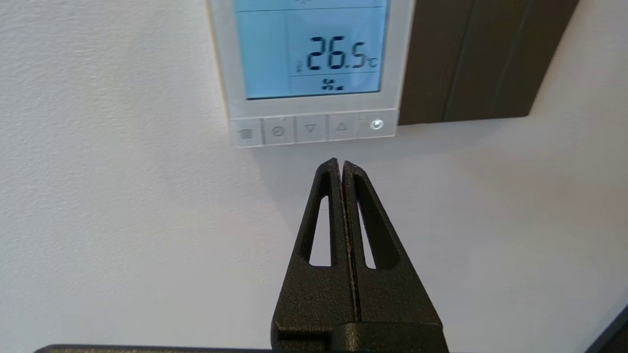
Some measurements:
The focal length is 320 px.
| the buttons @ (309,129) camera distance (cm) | 15 |
